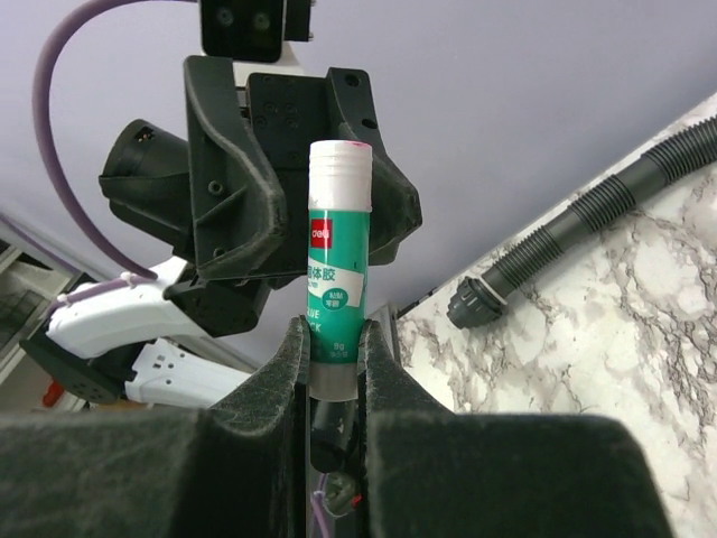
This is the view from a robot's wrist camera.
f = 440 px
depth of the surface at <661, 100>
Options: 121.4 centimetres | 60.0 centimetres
60.0 centimetres
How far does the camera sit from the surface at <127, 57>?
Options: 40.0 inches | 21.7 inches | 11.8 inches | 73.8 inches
21.7 inches
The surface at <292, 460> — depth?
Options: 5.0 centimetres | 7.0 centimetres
7.0 centimetres
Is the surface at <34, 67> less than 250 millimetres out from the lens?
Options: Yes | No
No
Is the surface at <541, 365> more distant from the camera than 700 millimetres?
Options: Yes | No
No
